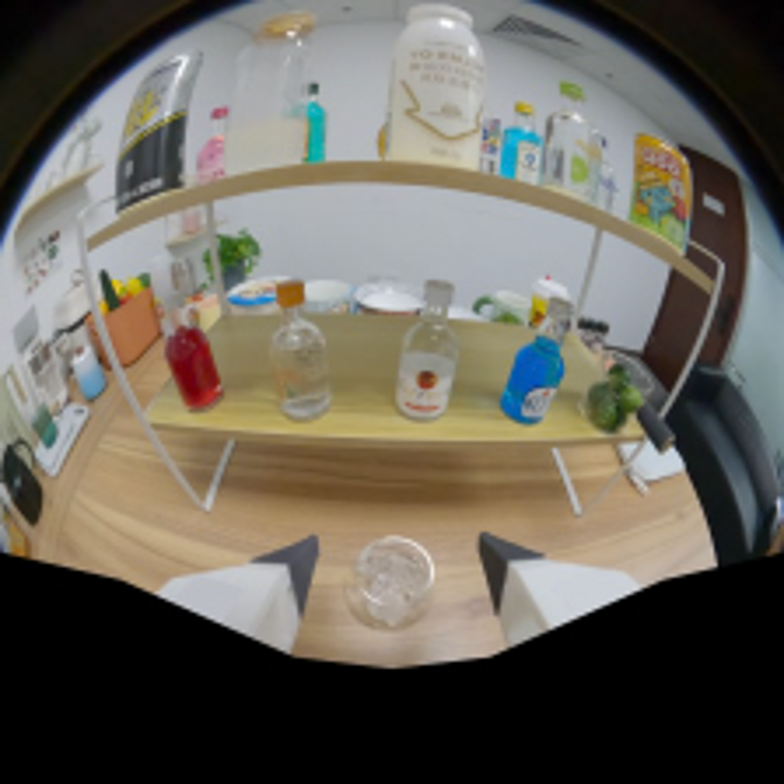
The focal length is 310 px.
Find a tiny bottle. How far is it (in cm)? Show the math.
Pixel: (428, 358)
Opposite edges: (403, 344), (458, 355)
Size in the image = √((458 − 403)² + (355 − 344)²) = 56 px
Actual size ≈ 3.6 cm
Distance = focal length × actual size / size in the image = 310 × 3.6 / 56 = 19.9 cm
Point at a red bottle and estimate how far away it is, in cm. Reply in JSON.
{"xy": [190, 355], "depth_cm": 18.8}
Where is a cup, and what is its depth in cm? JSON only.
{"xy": [502, 306], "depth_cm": 61.0}
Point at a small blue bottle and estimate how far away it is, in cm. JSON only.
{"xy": [537, 372], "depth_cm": 20.0}
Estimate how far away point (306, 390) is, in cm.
19.9
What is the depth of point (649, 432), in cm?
17.5
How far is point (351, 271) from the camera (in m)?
1.928
